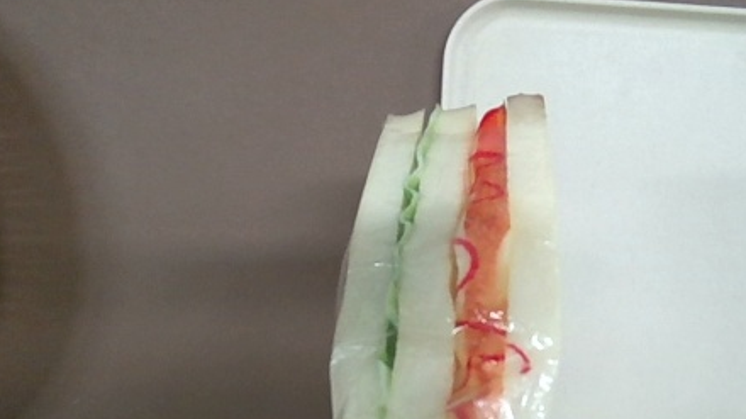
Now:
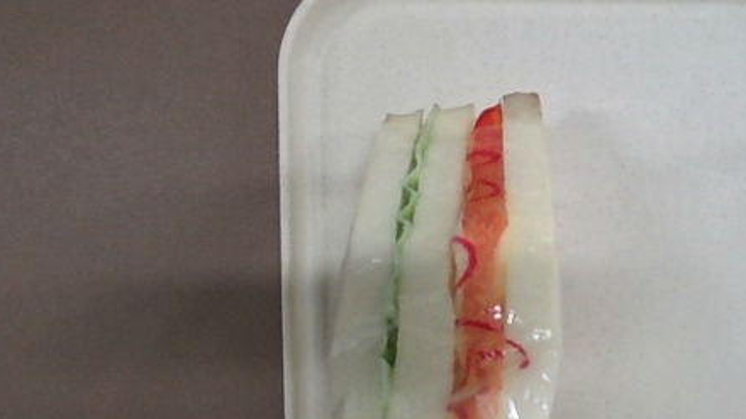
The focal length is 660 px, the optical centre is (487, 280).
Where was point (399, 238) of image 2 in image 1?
moved
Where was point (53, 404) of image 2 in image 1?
[270, 268]
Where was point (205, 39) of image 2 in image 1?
[391, 32]
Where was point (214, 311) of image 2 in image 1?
hidden
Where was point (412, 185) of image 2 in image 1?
moved
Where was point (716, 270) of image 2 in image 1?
[707, 200]
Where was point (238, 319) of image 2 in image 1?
hidden
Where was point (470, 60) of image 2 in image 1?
[563, 57]
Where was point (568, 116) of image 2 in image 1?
[622, 97]
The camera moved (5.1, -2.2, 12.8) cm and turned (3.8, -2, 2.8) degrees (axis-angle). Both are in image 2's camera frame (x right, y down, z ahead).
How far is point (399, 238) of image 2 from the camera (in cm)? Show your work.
Match in image 1: it moved, so can't triangulate
Estimated depth ≈ 15.5 cm
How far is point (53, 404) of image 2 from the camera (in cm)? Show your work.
Match in image 1: (270, 268)
Lens distortion: small
Corrected for the turn = (270, 268) rotated by (-3.8, 2, -2.8) degrees = (296, 322)
Disparity in x = 296 - 53 = 243 px
Pixels from centre = 296 - 487 = -191 px
Depth = (focal length * move right - pixels from centre * move ahead) / disparity = (660 * 5.1 - (-191) * 12.8) / 243 = (3366 - (-2444.8)) / 243 = 5810.8 / 243 = 23.9 cm
